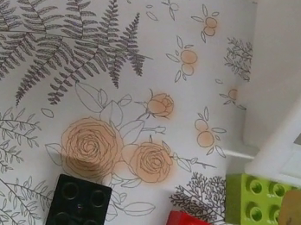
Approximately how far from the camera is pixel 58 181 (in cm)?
18.8

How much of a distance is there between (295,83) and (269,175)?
58mm

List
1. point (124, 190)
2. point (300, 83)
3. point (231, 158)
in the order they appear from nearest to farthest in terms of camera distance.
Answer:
point (300, 83), point (124, 190), point (231, 158)

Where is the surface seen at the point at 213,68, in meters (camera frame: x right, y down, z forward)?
(0.046, -0.033, 0.258)

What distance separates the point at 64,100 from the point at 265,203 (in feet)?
0.468

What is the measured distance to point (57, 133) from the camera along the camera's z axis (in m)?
0.212

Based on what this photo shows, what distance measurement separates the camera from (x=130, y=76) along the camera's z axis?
23.6 centimetres

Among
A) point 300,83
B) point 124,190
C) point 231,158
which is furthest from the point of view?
point 231,158

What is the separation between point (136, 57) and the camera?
241 millimetres

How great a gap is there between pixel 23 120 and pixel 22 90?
0.77 inches

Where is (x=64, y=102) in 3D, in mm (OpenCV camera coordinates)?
(-57, -7, 217)

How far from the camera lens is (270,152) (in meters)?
0.205

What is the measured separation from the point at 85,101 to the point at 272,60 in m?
0.128

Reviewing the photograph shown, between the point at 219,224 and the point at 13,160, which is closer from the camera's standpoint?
the point at 13,160

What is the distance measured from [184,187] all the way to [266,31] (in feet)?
0.422

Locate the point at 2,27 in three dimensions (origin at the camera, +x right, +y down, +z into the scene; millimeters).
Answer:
(-100, -58, 215)

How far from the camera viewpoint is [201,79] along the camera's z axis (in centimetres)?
25.3

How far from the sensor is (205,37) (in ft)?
0.861

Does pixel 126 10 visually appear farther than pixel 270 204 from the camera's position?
Yes

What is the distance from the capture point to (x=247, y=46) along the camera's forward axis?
273 millimetres

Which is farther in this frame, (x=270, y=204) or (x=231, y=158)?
(x=231, y=158)

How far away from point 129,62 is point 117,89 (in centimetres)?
2.3

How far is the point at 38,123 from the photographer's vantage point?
0.687 ft
